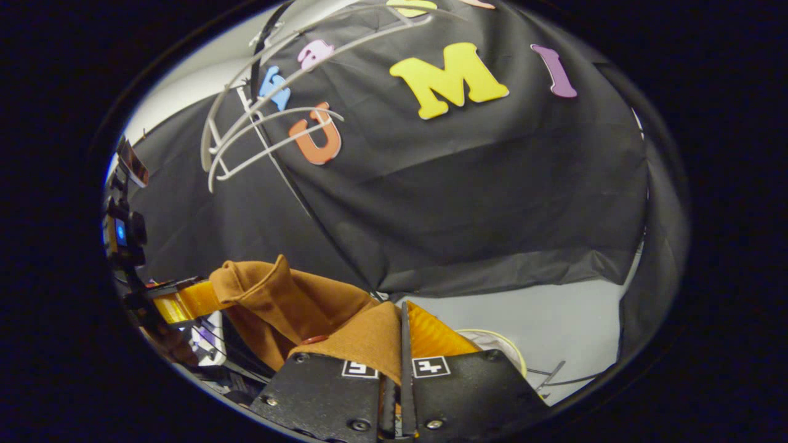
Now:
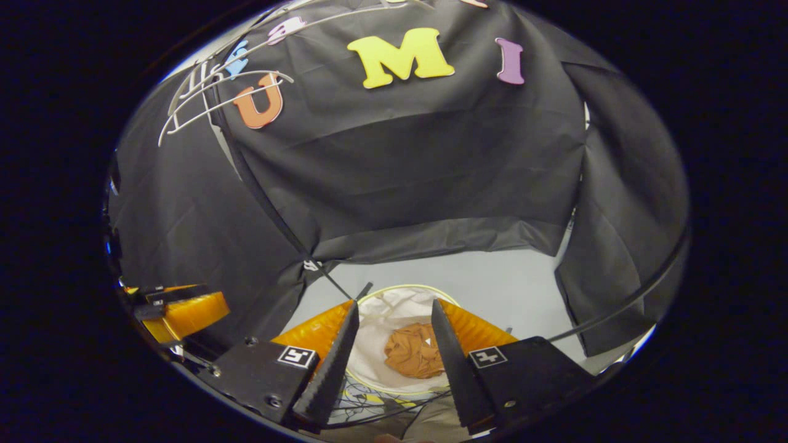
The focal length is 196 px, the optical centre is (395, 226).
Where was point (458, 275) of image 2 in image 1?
[527, 312]
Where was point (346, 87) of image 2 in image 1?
[402, 118]
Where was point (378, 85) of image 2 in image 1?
[435, 114]
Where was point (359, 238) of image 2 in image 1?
[429, 272]
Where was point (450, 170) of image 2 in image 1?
[521, 202]
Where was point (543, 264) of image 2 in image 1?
[610, 295]
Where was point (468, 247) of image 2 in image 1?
[539, 281]
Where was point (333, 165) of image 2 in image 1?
[401, 202]
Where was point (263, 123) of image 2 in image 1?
[324, 159]
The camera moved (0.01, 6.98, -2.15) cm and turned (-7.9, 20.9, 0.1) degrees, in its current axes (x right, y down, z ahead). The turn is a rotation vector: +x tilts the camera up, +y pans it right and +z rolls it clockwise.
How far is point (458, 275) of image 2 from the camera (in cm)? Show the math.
Same point in image 1: (527, 312)
Lens distortion: too large to triangulate
Depth ≈ 111.2 cm
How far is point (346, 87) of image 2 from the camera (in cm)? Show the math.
Same point in image 1: (402, 118)
Lens distortion: too large to triangulate
Depth ≈ 53.5 cm
